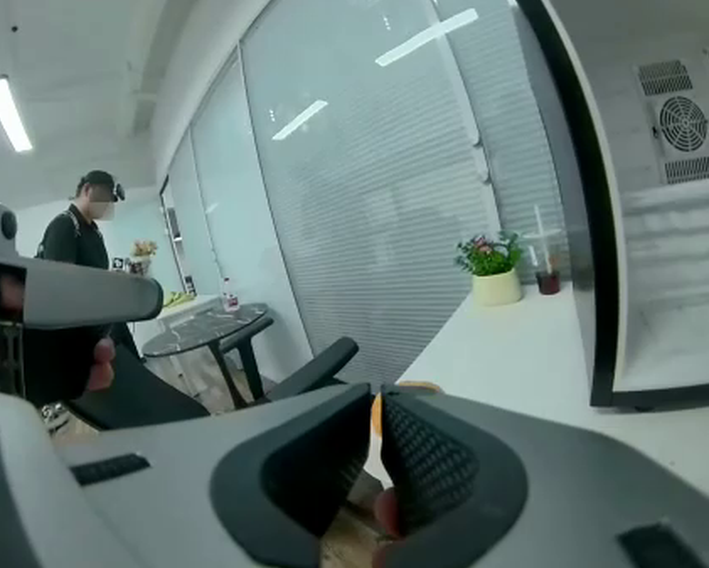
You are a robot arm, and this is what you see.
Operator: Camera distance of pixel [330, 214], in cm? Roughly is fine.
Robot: roughly 105 cm
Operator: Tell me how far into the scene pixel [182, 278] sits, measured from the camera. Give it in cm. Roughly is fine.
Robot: roughly 363 cm
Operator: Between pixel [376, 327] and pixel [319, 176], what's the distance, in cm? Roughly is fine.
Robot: roughly 70 cm
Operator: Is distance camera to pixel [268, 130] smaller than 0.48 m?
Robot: no
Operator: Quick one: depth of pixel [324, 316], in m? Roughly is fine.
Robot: roughly 1.30 m
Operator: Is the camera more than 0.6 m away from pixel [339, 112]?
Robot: yes
